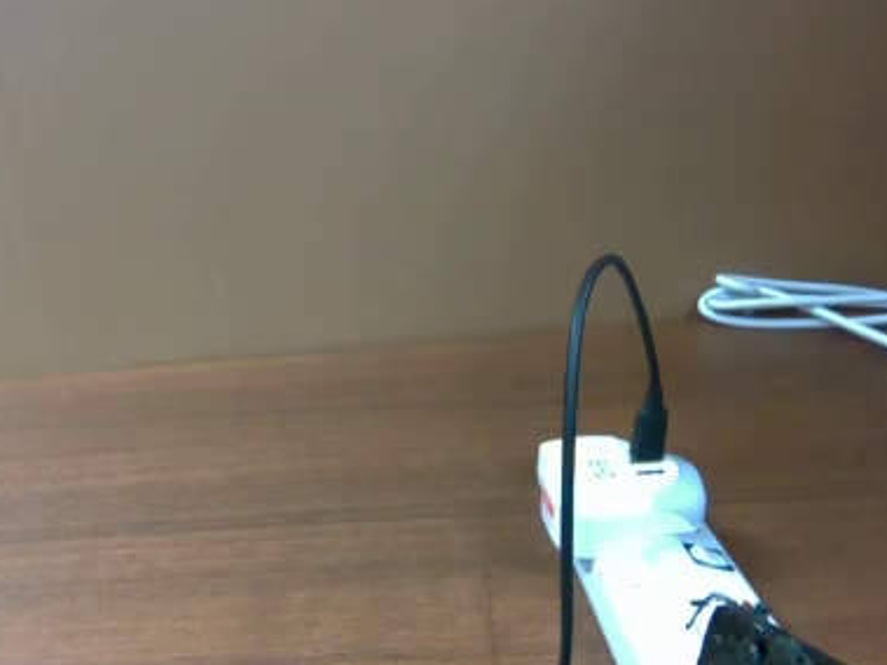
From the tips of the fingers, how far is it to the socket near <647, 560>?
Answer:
About 28.2 centimeters
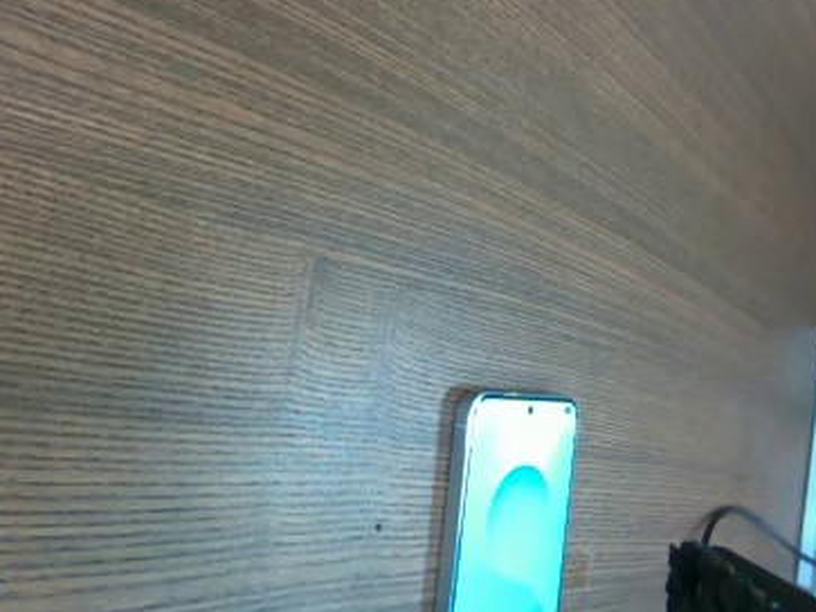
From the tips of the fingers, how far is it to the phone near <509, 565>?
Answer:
About 18.9 centimeters
